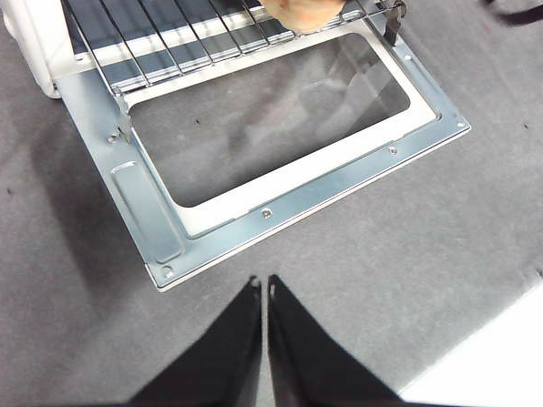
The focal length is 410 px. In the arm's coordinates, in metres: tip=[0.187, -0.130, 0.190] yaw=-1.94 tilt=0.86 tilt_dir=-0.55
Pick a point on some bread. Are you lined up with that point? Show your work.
Bread: pixel (300, 2)
Spot straight below the gripper: (215, 344)
Error right in the image ≈ 0.025 m
Error up in the image ≈ 0.158 m
Image right, in the arm's axes = (cos(yaw), sin(yaw)) = (cos(-1.94), sin(-1.94)) = (-0.361, -0.933)
Image up, in the arm's axes = (-sin(yaw), cos(yaw)) = (0.933, -0.361)
Move = error right * image right + error up * image up = 0.025 * (-0.361, -0.933) + 0.158 * (0.933, -0.361) = (0.138, -0.080) m
Goal = tip + move = (0.187, -0.130) + (0.138, -0.080) = (0.325, -0.210) m
Distance to move = sqrt(0.138^2 + (-0.080)^2) = 0.160 m
Lined up (within 0.02 m)? 0.160 >= 0.02, so no
